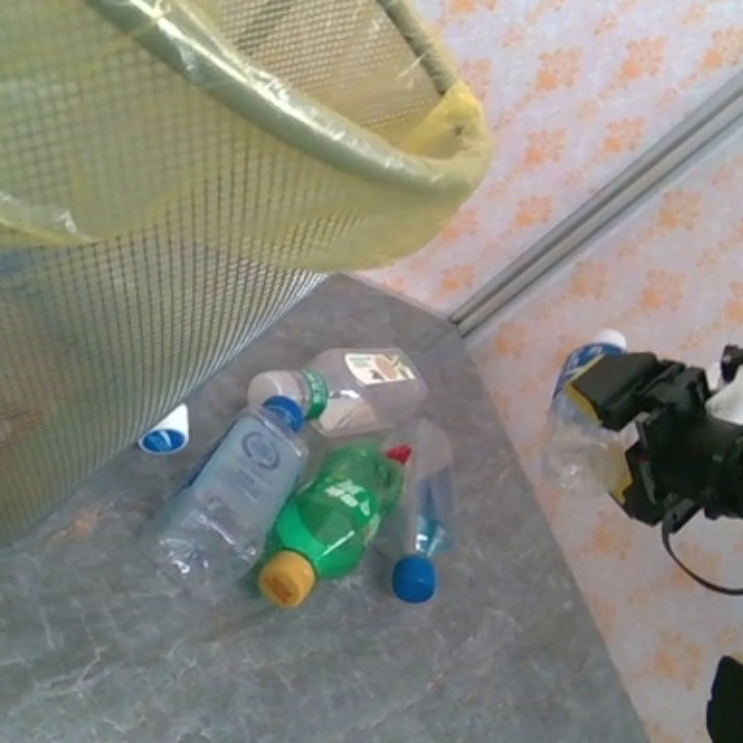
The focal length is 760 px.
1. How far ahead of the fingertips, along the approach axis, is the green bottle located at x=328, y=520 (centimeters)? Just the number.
33.2
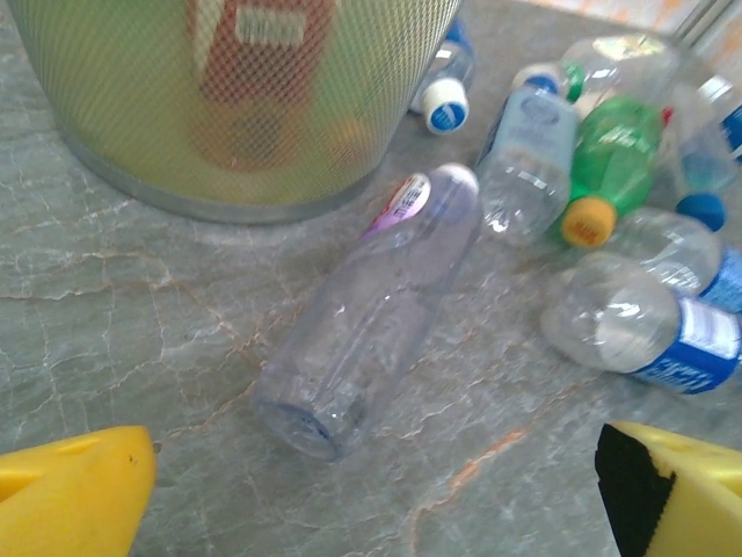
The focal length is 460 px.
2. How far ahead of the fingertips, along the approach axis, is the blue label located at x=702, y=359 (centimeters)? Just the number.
12.5
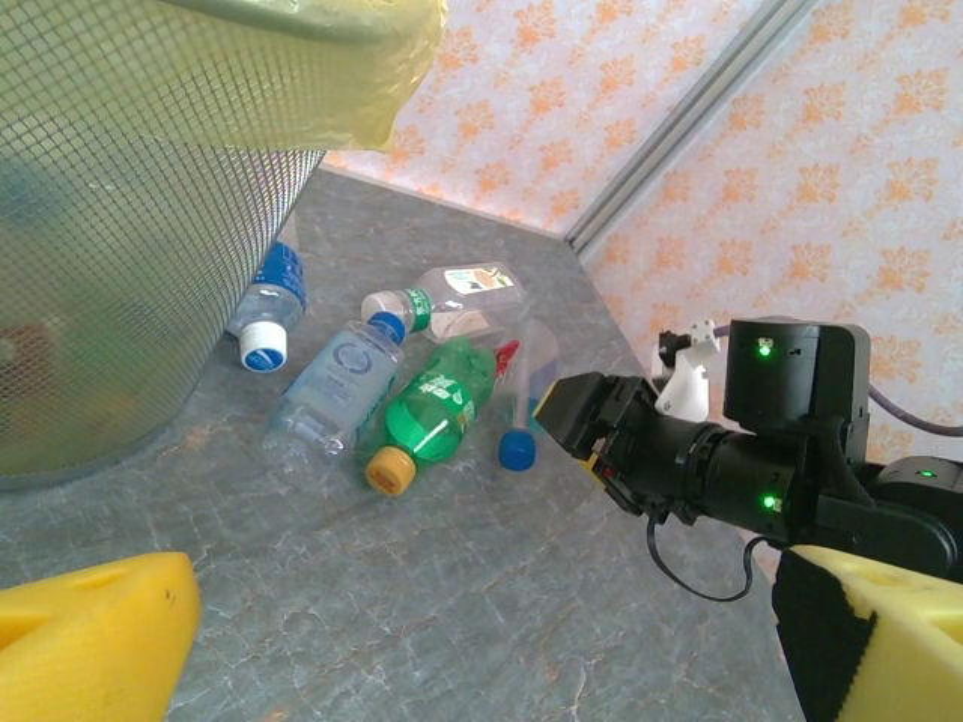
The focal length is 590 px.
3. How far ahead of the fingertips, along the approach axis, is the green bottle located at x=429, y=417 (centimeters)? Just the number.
29.2
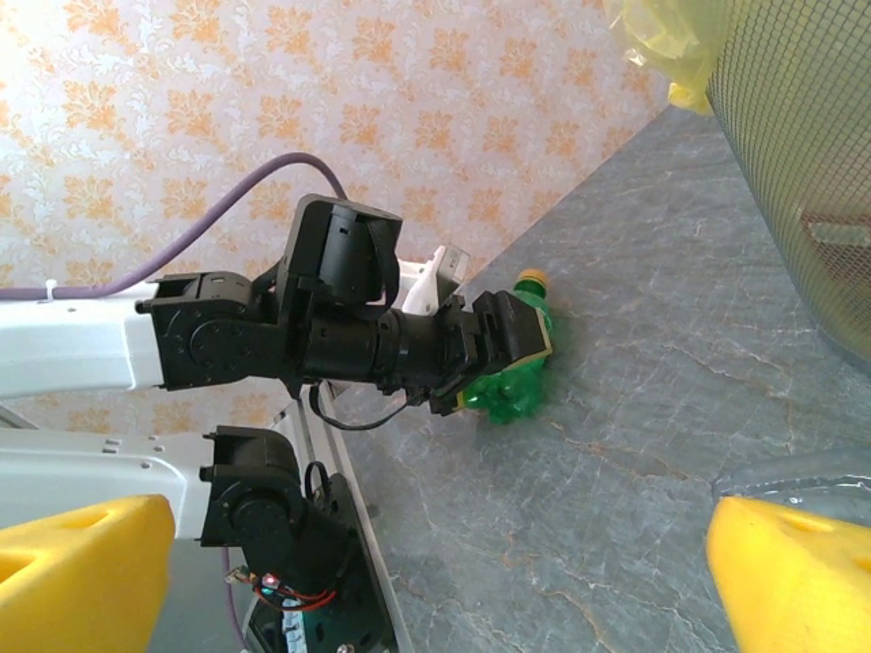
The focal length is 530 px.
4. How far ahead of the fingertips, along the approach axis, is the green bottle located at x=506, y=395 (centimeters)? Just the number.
31.0
